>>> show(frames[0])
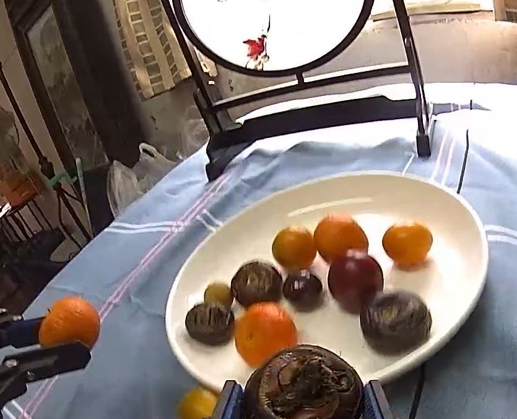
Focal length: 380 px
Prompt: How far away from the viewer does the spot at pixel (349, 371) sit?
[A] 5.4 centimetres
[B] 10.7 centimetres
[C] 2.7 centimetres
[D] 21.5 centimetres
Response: [B]

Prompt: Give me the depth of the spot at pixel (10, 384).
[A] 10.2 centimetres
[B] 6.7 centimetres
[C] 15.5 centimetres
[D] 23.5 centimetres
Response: [C]

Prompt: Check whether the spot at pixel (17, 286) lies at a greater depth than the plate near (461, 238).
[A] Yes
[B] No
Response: [A]

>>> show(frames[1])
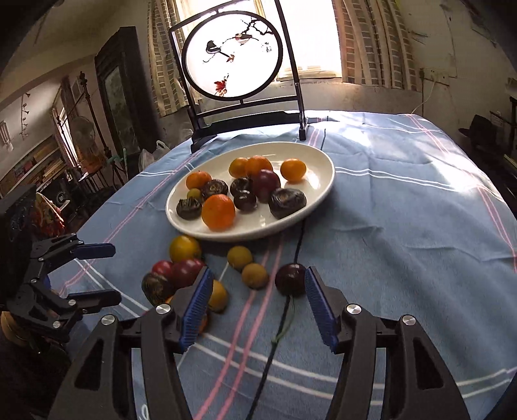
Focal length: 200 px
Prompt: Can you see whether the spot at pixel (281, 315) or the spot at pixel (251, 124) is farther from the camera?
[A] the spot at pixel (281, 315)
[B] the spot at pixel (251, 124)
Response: [B]

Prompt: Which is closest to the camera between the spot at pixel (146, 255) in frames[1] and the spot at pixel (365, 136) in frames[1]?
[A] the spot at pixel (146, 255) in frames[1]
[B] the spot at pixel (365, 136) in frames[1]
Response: [A]

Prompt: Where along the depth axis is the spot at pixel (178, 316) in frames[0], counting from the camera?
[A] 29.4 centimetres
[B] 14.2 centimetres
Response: [A]

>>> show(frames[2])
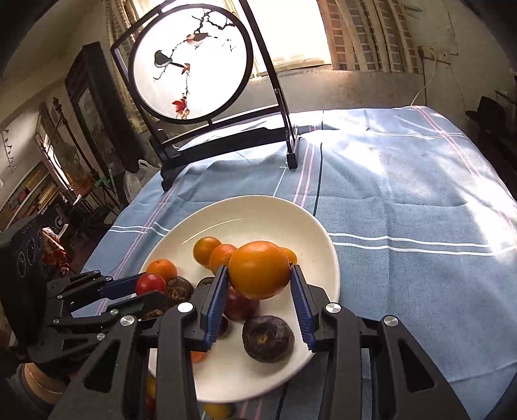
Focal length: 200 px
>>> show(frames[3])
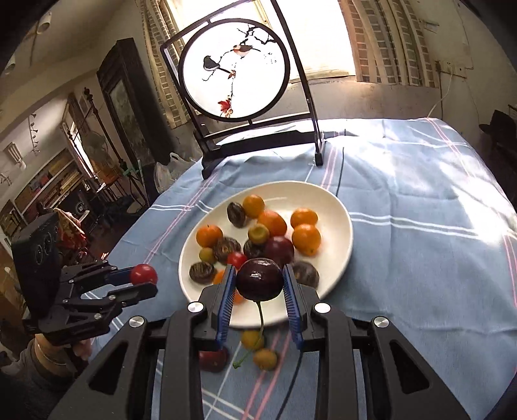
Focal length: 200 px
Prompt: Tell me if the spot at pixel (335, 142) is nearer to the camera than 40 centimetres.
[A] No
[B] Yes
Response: [A]

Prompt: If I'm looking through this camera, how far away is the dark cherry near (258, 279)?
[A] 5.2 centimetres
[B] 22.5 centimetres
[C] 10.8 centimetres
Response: [C]

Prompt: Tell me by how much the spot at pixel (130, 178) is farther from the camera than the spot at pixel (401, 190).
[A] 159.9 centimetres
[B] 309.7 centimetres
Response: [A]

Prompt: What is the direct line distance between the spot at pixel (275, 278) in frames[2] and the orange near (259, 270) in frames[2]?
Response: 1.0 centimetres

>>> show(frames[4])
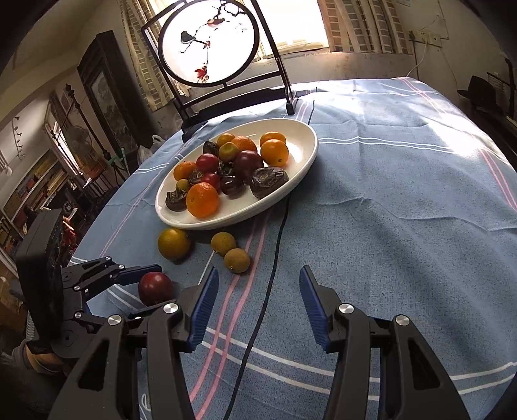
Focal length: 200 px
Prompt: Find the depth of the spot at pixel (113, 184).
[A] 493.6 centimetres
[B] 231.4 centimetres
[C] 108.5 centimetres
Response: [B]

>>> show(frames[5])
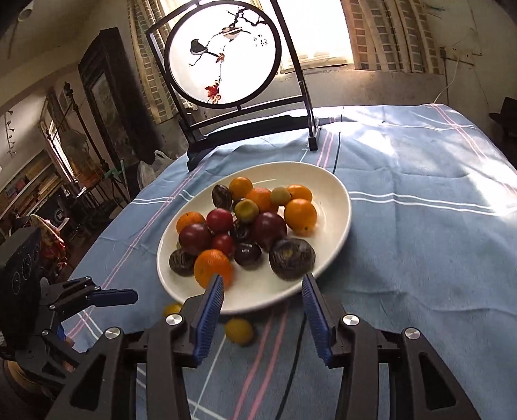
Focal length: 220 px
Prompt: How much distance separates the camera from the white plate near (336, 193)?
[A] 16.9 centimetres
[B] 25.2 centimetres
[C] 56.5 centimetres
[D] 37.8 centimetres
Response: [B]

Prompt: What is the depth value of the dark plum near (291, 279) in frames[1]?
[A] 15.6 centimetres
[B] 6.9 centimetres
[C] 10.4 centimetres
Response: [A]

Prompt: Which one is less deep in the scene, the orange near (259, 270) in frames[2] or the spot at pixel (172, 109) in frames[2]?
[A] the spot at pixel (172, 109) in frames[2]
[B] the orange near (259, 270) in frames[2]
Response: [B]

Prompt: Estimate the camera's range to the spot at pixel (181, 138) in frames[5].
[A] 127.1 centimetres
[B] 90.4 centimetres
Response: [A]

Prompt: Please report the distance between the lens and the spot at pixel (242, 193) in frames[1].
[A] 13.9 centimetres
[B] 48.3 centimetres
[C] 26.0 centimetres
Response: [C]

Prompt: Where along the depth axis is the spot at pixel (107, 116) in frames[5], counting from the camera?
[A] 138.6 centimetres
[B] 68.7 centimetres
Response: [A]

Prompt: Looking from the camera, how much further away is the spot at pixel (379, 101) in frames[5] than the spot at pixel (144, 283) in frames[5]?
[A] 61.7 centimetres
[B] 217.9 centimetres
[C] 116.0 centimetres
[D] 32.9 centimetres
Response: [A]

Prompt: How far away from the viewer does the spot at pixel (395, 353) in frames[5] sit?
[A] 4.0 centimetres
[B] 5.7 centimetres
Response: [B]

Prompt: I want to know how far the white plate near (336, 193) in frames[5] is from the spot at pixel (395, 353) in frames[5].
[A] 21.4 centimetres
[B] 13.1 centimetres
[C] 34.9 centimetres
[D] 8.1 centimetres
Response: [A]

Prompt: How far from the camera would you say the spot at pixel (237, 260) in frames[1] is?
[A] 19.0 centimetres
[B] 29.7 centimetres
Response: [A]

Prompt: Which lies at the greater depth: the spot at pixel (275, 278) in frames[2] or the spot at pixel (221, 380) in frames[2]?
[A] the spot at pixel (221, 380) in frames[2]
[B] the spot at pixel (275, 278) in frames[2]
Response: [A]

